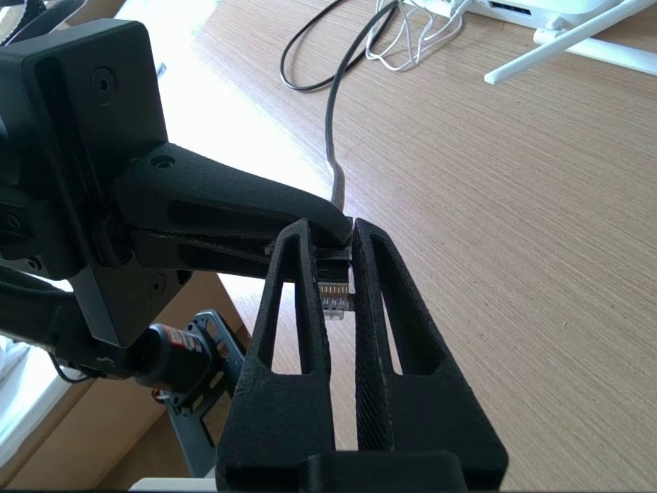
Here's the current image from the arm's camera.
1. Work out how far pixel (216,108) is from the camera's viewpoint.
The camera is 0.811 m from pixel (216,108).
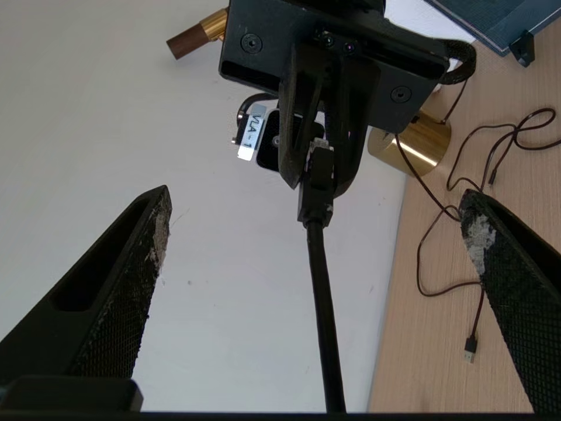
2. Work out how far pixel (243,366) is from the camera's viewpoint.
The camera is 0.536 m from pixel (243,366).
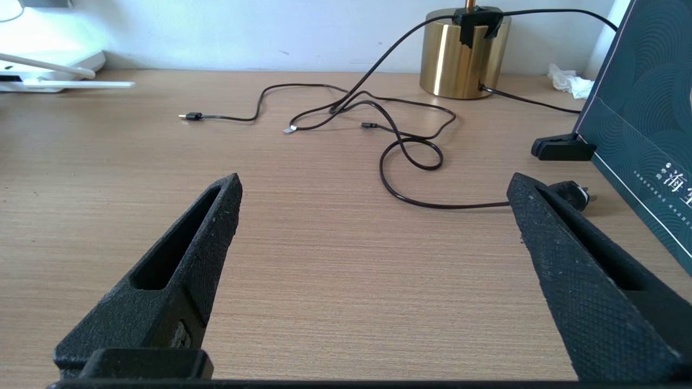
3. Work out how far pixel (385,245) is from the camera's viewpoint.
The camera is 0.299 m from pixel (385,245).
